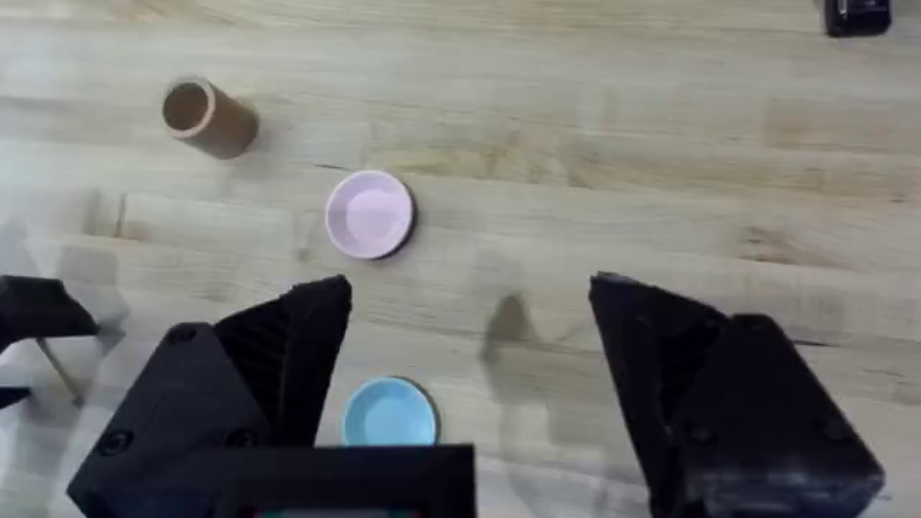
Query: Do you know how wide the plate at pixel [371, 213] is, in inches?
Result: 3.3 inches
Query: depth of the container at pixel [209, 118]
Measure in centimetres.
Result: 44.9 centimetres
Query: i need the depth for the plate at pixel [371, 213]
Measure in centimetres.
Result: 46.4 centimetres
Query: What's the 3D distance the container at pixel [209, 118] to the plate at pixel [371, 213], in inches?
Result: 6.3 inches
